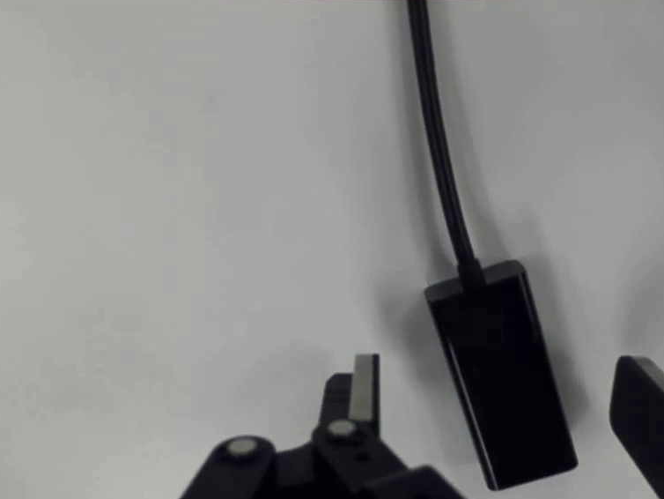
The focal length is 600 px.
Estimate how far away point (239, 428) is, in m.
0.185
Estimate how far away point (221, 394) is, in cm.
18.2
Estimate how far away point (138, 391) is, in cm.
18.2
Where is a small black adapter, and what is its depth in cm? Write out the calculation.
Position in the image: (483, 313)
Edges: (457, 391), (549, 362)
Apparent span = √((549 − 457)² + (391 − 362)²) = 96 px
Actual span ≈ 2.6 cm
Depth = focal length × actual span ÷ apparent span = 600 × 2.6 ÷ 96 = 16.2 cm
